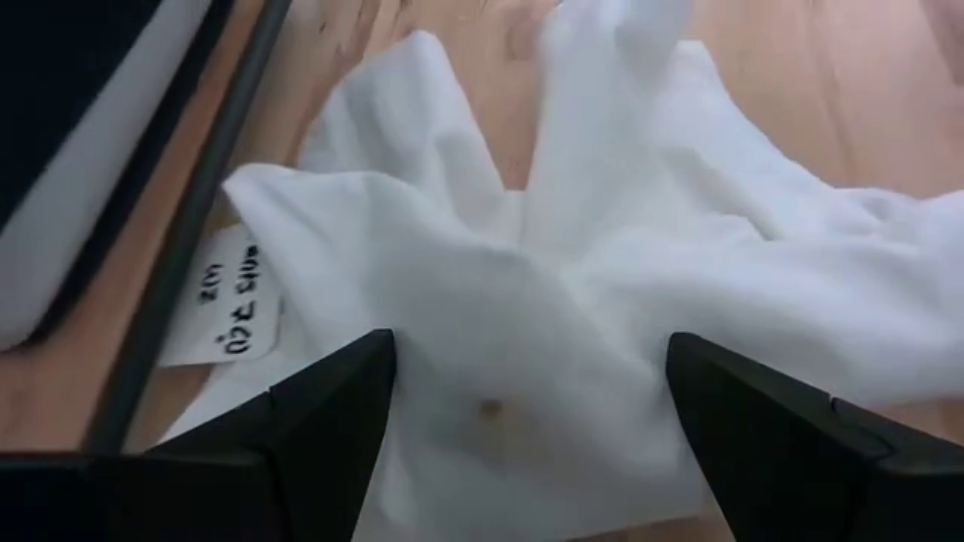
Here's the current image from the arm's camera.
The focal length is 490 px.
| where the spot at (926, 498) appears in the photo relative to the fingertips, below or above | below |
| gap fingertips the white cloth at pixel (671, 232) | 54 mm |
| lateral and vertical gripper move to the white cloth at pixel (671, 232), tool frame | 39 mm right, 22 mm up |
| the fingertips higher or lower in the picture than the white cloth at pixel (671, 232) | lower |
